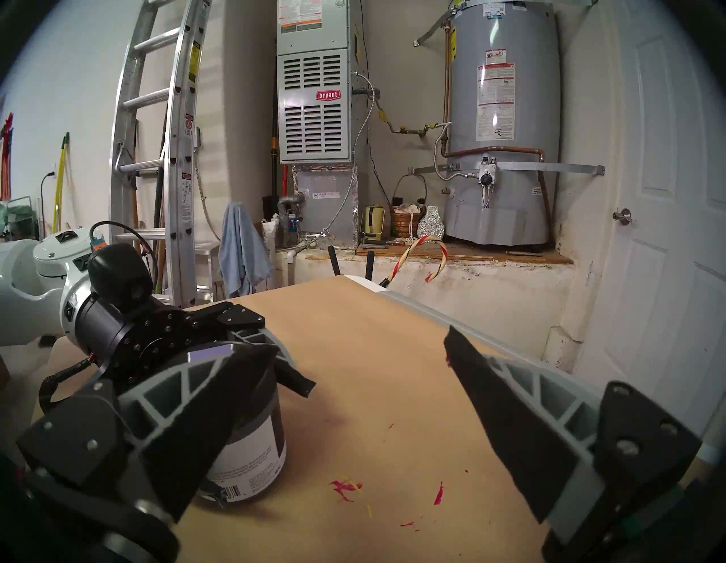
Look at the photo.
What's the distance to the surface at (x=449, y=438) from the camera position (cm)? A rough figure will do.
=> 20 cm
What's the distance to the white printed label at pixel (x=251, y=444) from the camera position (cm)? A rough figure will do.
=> 14 cm
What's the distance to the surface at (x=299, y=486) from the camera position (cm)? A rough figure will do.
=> 16 cm
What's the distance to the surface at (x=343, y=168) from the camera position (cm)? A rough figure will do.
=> 144 cm
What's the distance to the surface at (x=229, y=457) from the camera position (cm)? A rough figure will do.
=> 13 cm
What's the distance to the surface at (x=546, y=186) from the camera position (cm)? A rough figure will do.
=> 134 cm
